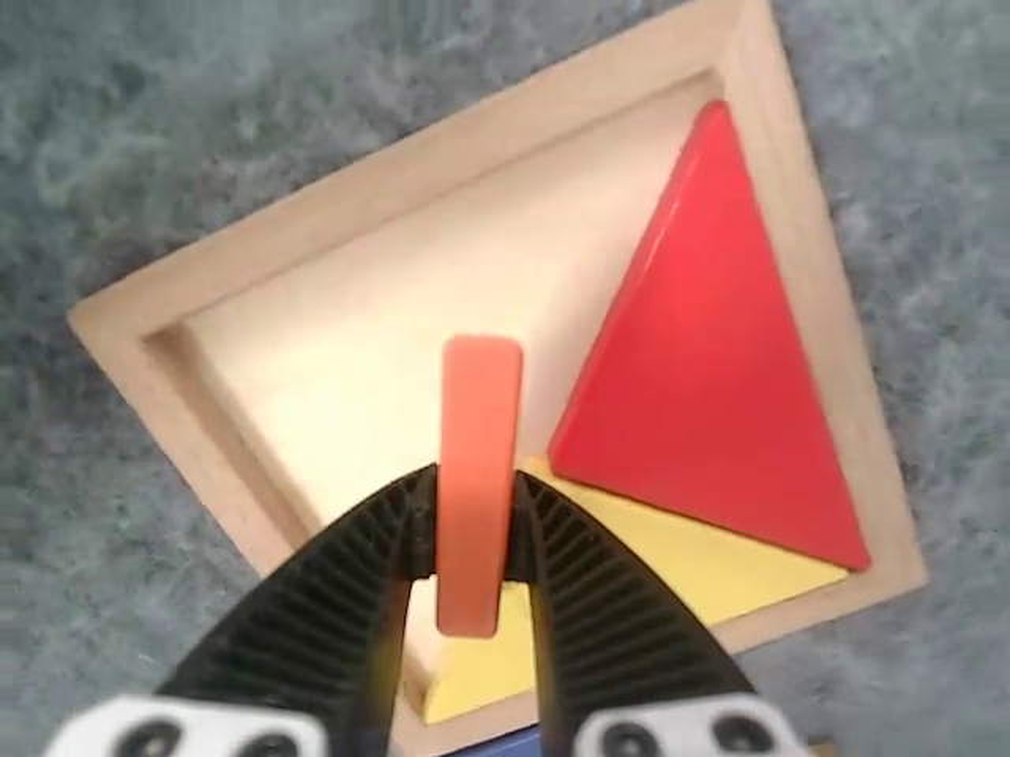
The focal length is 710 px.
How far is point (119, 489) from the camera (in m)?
0.147
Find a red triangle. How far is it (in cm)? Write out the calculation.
Location: (692, 418)
Edges: (569, 404), (796, 333)
Apparent size = sqrt((796 - 569)^2 + (404 - 333)^2) = 238 px
Physical size: about 4.2 cm
Depth = focal length * physical size / apparent size = 710 * 4.2 / 238 = 12.5 cm
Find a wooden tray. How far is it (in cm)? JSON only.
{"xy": [272, 350], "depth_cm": 13.4}
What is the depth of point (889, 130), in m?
0.120
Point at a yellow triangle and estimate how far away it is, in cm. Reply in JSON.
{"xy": [728, 574], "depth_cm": 14.5}
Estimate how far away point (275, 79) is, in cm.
11.7
